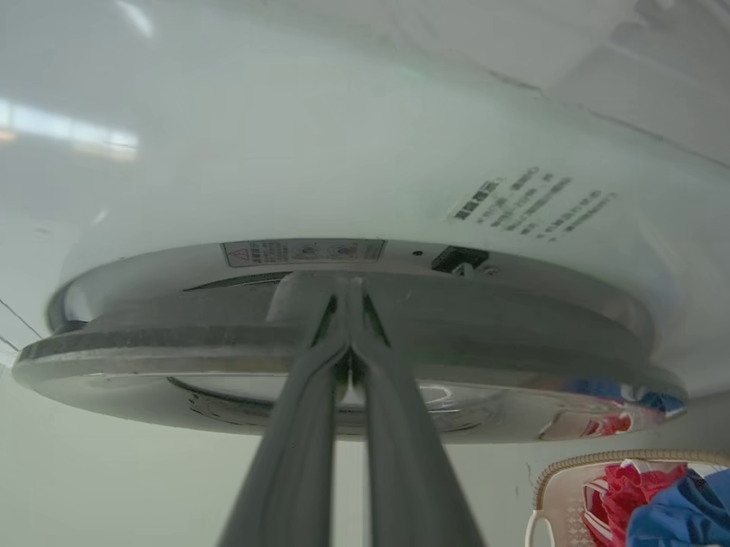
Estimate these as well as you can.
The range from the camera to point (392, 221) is 14.9 centimeters.
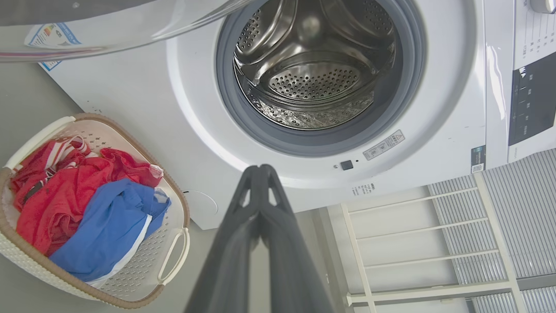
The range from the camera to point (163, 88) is 45.2 centimeters.
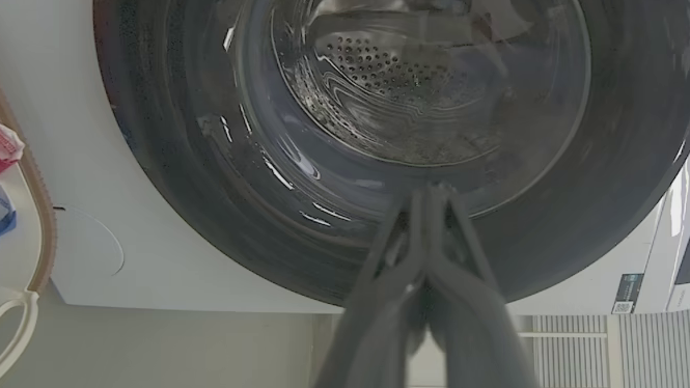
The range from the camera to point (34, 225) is 52.0 centimeters.
